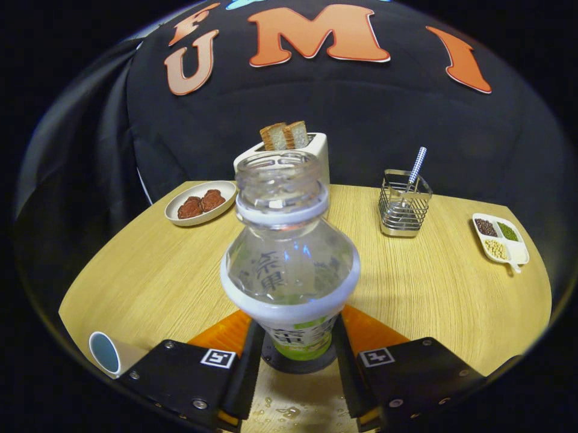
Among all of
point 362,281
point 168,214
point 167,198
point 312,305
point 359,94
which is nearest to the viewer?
point 312,305

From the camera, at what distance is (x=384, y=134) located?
39.1 centimetres

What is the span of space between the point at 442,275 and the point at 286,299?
281 mm

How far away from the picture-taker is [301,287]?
7.1 cm

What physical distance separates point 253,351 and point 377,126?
1.647ft

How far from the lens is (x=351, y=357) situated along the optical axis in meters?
0.067

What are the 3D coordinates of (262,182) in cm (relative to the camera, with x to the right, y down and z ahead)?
(-0.9, -1.3, 6.5)

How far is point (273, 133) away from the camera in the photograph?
274 millimetres

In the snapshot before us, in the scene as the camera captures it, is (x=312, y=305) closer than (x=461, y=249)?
Yes

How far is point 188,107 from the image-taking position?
524mm

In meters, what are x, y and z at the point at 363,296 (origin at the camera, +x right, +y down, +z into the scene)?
(0.095, 0.116, 0.220)

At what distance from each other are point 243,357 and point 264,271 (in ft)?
0.183

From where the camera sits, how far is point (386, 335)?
8.0cm

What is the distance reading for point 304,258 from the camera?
0.073 m

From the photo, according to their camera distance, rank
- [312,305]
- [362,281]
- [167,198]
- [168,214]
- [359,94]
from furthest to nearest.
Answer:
1. [167,198]
2. [168,214]
3. [359,94]
4. [362,281]
5. [312,305]

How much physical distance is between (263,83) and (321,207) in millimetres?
538

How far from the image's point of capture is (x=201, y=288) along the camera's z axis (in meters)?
0.253

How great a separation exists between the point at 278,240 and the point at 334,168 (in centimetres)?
47.1

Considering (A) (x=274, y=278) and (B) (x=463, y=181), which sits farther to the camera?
(B) (x=463, y=181)

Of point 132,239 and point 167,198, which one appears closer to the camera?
point 132,239

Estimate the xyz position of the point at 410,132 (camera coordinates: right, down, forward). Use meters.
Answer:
(0.281, -0.231, 0.359)

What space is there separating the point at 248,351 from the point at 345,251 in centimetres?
7.7

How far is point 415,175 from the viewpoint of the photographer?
29.7 cm
